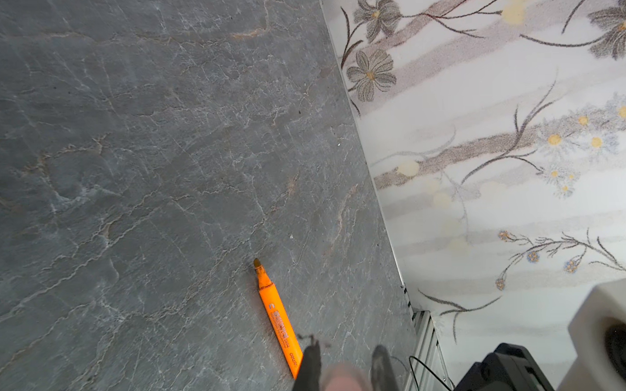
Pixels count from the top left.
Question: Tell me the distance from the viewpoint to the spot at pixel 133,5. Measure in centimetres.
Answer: 24.8 cm.

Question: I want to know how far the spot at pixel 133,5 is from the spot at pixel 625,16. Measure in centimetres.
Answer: 64.8 cm.

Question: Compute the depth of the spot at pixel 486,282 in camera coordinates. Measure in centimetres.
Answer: 59.7 cm.

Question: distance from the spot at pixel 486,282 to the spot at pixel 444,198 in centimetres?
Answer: 18.7 cm.

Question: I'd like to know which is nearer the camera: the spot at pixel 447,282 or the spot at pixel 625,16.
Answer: The spot at pixel 625,16.

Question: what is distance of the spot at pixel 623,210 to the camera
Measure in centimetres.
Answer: 45.6 cm.

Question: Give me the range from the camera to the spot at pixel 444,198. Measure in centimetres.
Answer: 60.1 cm.

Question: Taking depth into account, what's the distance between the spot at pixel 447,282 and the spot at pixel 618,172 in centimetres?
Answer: 35.6 cm.

